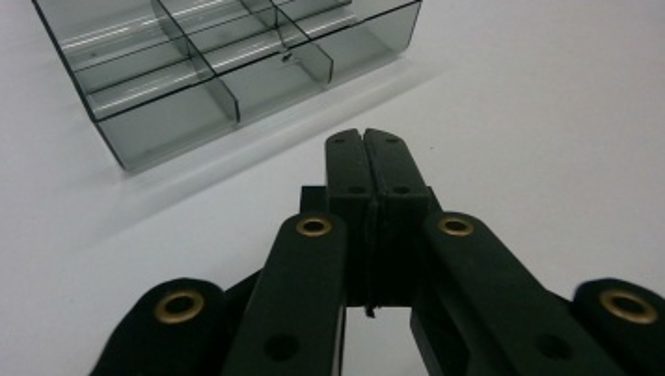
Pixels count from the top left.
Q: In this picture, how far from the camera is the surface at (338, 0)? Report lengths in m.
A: Approx. 0.277 m
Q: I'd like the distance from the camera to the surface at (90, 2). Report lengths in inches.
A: Approx. 9.6 in
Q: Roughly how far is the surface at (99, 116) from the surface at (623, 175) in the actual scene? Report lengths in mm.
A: Approx. 292 mm
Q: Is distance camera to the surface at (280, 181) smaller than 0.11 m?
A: No
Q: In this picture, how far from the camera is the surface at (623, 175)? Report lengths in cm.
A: Approx. 22.3 cm
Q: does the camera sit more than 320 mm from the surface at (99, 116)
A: No
